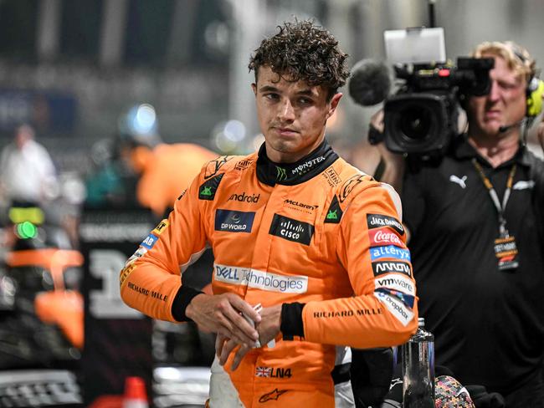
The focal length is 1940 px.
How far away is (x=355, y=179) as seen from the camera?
586 cm

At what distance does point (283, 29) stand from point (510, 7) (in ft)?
80.1

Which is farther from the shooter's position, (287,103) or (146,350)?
(146,350)

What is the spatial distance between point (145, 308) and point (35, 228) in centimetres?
1078

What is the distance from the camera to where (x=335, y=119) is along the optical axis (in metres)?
31.7

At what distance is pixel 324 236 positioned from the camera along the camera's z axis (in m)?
5.69

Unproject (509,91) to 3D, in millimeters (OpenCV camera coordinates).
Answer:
(1074, -510, 8763)

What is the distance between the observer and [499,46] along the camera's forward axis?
29.0 feet

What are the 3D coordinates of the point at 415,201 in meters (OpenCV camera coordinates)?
(0.64, -0.01, 8.58)

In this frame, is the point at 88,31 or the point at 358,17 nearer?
the point at 358,17

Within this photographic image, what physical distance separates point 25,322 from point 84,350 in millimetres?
3361

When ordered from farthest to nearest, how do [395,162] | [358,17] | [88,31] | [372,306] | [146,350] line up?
[88,31] > [358,17] > [146,350] > [395,162] > [372,306]

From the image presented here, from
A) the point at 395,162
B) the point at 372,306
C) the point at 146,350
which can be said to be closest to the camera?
the point at 372,306

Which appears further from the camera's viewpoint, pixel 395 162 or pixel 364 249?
pixel 395 162

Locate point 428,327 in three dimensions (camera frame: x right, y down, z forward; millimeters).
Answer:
(675, 531, 8329)

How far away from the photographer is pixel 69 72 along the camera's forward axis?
4478cm

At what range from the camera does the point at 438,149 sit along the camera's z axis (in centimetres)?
828

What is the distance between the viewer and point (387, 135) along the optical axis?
835 cm

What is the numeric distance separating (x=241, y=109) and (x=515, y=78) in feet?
116

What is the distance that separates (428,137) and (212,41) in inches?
1462

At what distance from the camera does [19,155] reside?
109 ft

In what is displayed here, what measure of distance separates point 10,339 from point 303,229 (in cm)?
865

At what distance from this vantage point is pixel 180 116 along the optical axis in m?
45.6
